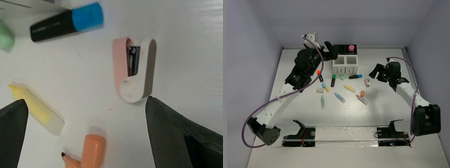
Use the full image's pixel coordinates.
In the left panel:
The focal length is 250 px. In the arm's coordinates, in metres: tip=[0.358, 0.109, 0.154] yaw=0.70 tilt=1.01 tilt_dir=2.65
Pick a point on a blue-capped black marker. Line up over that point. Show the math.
Blue-capped black marker: pixel (67, 23)
Going straight down, the gripper lands at: (152, 93)
Gap right in the image ~ -0.096 m
Gap up in the image ~ 0.081 m
Image right, in the arm's axes = (cos(yaw), sin(yaw)) = (cos(0.70), sin(0.70)) = (0.765, 0.644)
Image up, in the arm's axes = (-sin(yaw), cos(yaw)) = (-0.644, 0.765)
Move = gap right * image right + gap up * image up = -0.096 * (0.765, 0.644) + 0.081 * (-0.644, 0.765) = (-0.126, 0.000) m
Goal = tip + move = (0.358, 0.109) + (-0.126, 0.000) = (0.232, 0.109) m
Length of the move = sqrt((-0.126)**2 + 0.000**2) = 0.126 m
Lined up before the move (within 0.02 m)? 0.126 >= 0.02, so no
